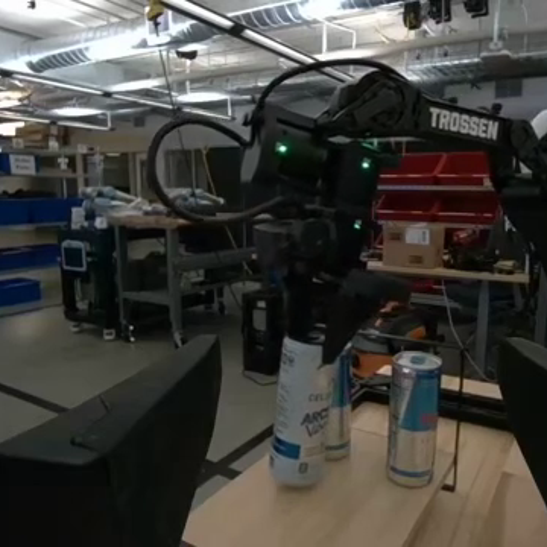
(1) After a left-right flip of the image, is the slim blue-and-silver can at (414, 389) to the right or left of the white can at (306, 377)?
Options: right | left
Solution: left
(2) If we cropped this photo down to only its right half, would the slim blue-and-silver can at (414, 389) still be in it?
Options: no | yes
Solution: yes
